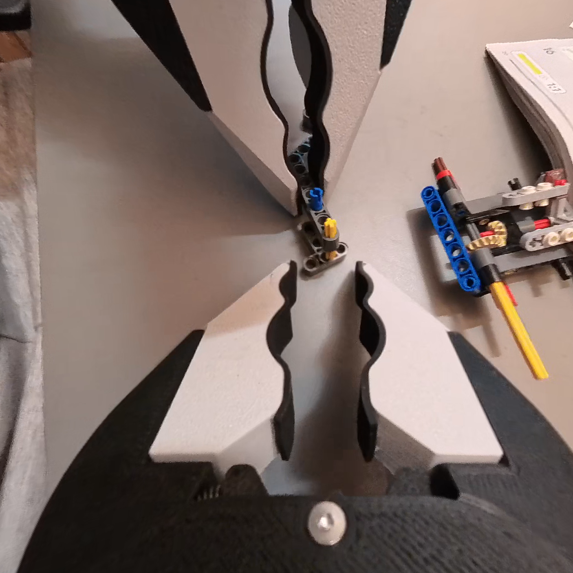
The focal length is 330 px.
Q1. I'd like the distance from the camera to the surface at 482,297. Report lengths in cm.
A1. 15.0 cm

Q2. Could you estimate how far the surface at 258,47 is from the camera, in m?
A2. 0.100 m

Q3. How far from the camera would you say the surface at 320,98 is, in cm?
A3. 11.6 cm

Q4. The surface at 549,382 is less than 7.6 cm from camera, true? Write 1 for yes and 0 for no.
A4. 0

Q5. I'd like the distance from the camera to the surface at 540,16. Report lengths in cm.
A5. 20.1 cm

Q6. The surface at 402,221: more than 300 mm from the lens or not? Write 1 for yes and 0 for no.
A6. 0

